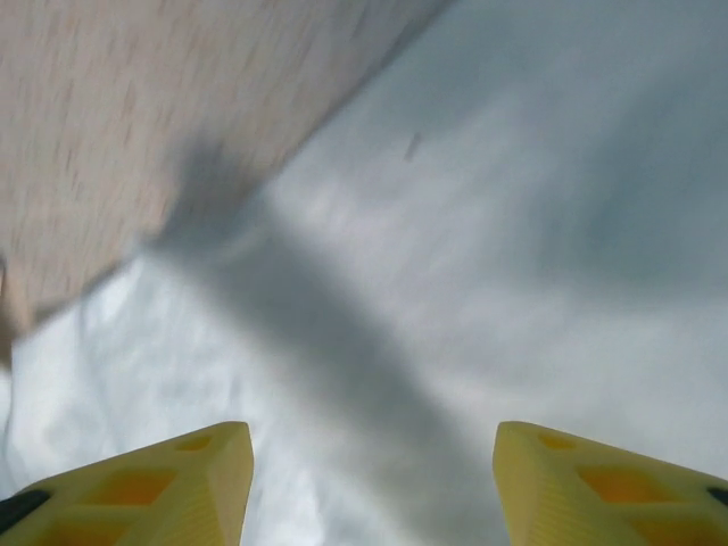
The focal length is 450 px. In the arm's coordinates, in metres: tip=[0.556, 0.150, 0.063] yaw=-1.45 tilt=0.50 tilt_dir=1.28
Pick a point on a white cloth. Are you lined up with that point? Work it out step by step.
White cloth: pixel (491, 247)
Where the gripper would land: (443, 352)
Error right in the picture ≈ 0.012 m
Error up in the picture ≈ 0.034 m
Picture right, in the arm's axes = (cos(yaw), sin(yaw)) = (cos(-1.45), sin(-1.45)) = (0.121, -0.993)
Picture up, in the arm's axes = (-sin(yaw), cos(yaw)) = (0.993, 0.121)
Move = error right × picture right + error up × picture up = 0.012 × (0.121, -0.993) + 0.034 × (0.993, 0.121) = (0.035, -0.008) m
Target = tip + move = (0.556, 0.150) + (0.035, -0.008) = (0.591, 0.142) m
Distance to move = √(0.035² + (-0.008)²) = 0.036 m
Lined up (within 0.02 m)? 0.036 ≥ 0.02, so no
